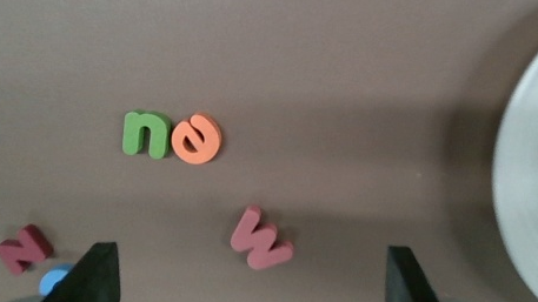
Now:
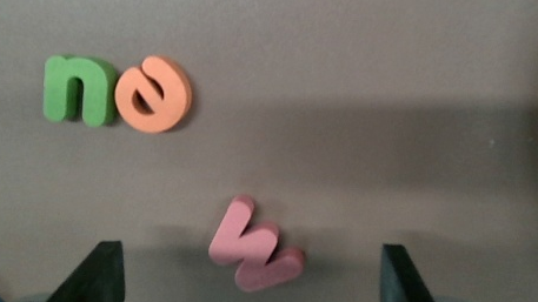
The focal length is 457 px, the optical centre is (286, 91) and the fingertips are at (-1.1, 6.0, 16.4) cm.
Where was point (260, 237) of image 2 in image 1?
[265, 233]
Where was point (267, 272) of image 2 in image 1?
[269, 256]
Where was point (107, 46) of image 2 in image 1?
[166, 104]
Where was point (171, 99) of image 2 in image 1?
[209, 142]
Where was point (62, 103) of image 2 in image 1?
[135, 143]
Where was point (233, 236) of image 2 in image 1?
[247, 233]
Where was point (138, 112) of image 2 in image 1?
[186, 150]
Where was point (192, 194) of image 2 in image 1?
[219, 204]
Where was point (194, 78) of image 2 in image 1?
[224, 128]
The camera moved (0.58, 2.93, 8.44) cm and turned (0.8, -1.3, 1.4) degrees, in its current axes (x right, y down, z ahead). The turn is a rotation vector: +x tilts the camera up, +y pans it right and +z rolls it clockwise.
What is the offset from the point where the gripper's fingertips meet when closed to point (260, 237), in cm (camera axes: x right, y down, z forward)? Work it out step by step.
Match in image 1: (265, 233)
Lens distortion: small
Corrected for the turn = (265, 233) rotated by (-0.8, 1.3, -1.4) degrees = (279, 240)
Parallax in x = 279 - 260 = 19 px
Pixels from centre = 279 - 286 = -7 px
Depth = (focal length * move right - pixels from centre * move ahead) / parallax = (457 * 0.58 - (-7) * 8.44) / 19 = (265.06 - (-59.08)) / 19 = 324.14 / 19 = 17.1 cm
Right of the camera = (x - centre x) * depth / focal length = (260 - 286) * 17.1 / 457 = -1.0 cm
Down from the camera = (y - centre y) * depth / focal length = (237 - 91) * 17.1 / 457 = 5.5 cm
Offset = (right, down, depth) - fingertips = (-1.0, 5.5, 17.1) - (-1.1, 6.0, 16.4) = (0.1, -0.5, 0.7) cm
Between the fingers? maybe
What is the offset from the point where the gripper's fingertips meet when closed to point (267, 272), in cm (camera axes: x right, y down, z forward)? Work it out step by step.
Match in image 1: (269, 256)
Lens distortion: small, but the shift is too small to rely on once the turn is undone
Depth: about 16.5 cm
Right of the camera = (x - centre x) * depth / focal length = (267 - 286) * 16.5 / 457 = -0.7 cm
Down from the camera = (y - centre y) * depth / focal length = (272 - 91) * 16.5 / 457 = 6.5 cm
Offset = (right, down, depth) - fingertips = (-0.7, 6.5, 16.5) - (-1.1, 6.0, 16.4) = (0.4, 0.5, 0.1) cm
Between the fingers? yes
